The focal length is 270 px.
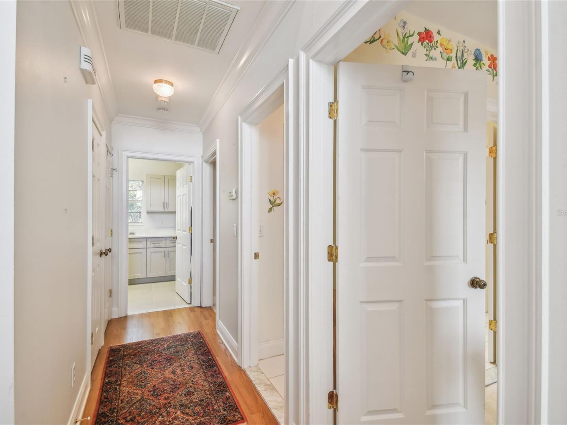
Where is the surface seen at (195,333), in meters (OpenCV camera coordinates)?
(-0.95, 1.29, 2.84)

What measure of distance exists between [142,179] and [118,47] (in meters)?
3.49

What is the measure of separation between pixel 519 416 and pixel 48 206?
1626 mm

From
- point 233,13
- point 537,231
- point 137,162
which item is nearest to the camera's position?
point 537,231

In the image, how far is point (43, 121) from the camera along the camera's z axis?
3.46 feet

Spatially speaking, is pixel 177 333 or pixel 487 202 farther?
pixel 177 333

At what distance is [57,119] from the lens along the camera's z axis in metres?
1.22

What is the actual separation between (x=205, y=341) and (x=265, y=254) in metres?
1.13

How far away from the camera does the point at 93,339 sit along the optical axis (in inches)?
85.0

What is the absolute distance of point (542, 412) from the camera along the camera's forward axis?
1.67ft

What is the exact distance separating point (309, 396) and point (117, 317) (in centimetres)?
297

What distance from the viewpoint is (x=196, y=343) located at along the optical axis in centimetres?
261

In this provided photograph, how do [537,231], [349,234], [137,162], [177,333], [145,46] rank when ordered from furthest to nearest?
[137,162], [177,333], [145,46], [349,234], [537,231]

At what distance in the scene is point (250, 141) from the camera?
7.22 ft

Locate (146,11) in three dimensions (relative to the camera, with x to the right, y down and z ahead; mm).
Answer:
(-865, -1267, 1660)

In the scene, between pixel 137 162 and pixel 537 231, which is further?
pixel 137 162

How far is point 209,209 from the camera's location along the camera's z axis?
12.1ft

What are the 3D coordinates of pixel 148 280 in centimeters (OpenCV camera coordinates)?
(-252, 125, 489)

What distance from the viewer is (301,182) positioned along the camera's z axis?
1378 millimetres

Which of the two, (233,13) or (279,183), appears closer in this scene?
(233,13)

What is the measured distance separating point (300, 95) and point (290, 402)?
1663mm

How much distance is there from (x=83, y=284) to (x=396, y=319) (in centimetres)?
195

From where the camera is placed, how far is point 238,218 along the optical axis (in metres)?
2.31
